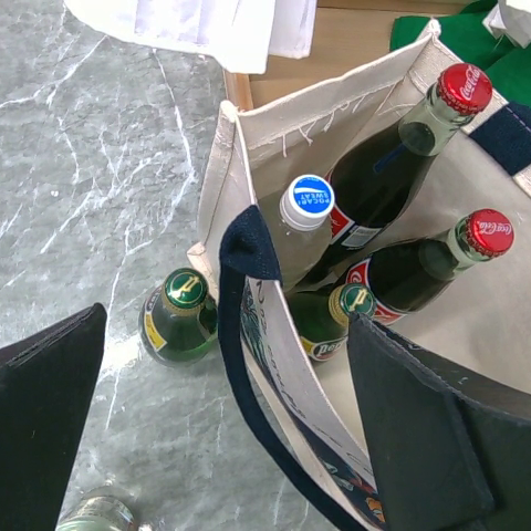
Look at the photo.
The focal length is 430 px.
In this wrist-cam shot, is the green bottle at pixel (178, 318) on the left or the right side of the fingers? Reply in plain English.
It's left for the green bottle at pixel (178, 318).
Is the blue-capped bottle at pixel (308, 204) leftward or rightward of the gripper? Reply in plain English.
Right, as far as I can tell.
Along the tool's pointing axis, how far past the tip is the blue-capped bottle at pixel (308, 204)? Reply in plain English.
Close to 0.118 m.
